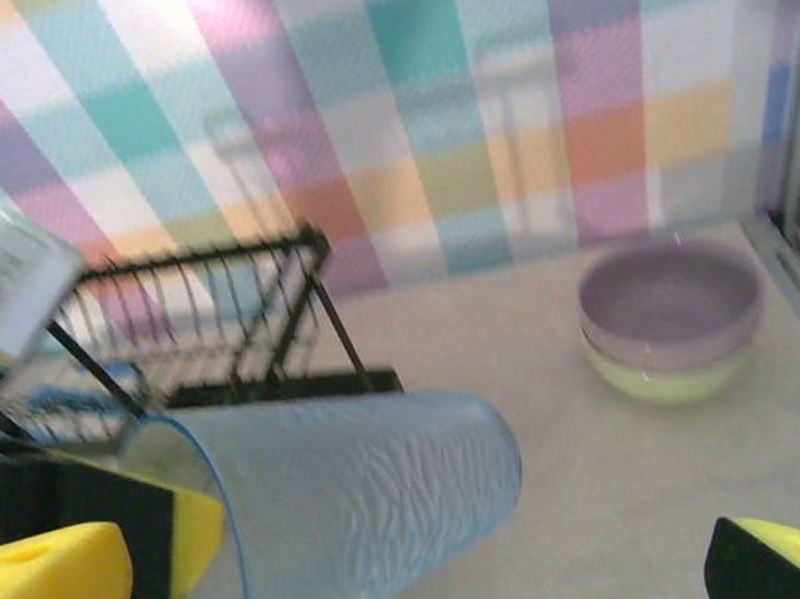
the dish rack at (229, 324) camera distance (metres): 0.871
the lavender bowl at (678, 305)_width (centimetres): 14.7
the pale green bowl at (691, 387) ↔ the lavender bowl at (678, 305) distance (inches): 4.2
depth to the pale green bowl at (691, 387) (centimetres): 49.9
